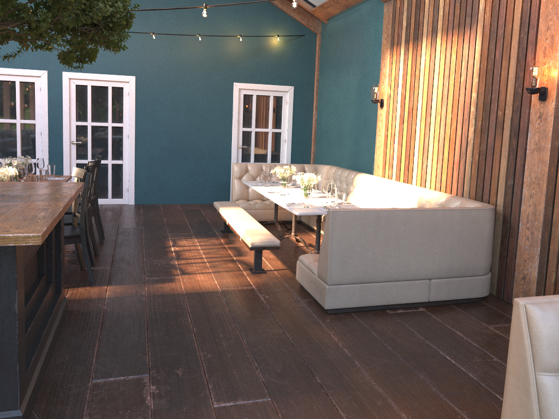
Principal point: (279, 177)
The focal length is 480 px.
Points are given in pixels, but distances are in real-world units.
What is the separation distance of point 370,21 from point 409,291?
4.42 meters

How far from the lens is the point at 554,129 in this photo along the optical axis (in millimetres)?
3858

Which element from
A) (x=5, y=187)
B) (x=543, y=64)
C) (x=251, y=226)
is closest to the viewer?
(x=5, y=187)

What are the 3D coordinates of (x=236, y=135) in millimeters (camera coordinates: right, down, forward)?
(-792, -755, 8815)

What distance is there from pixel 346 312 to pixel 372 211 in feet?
2.79

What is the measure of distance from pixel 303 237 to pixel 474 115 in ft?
9.02

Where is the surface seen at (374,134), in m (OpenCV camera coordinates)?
(1.36, -0.61, 6.93)

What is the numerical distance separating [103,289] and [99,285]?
0.13 m

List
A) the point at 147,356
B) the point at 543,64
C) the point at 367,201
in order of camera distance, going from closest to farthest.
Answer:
the point at 147,356 → the point at 543,64 → the point at 367,201

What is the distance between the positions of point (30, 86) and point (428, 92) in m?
6.22

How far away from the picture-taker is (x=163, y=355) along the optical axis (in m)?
3.11

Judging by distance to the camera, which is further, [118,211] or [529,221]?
[118,211]

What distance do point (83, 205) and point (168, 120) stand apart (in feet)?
14.2

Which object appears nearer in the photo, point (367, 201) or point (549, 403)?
point (549, 403)

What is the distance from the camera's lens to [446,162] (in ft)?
17.1

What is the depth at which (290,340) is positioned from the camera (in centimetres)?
341

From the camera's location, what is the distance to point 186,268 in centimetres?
496

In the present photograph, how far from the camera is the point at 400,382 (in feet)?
9.52

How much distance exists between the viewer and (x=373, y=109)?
697cm

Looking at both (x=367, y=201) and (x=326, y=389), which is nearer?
(x=326, y=389)

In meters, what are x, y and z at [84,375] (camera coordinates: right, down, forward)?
(-1.14, 1.17, 2.84)

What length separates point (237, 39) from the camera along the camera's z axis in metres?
8.62

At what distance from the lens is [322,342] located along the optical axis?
11.1 ft
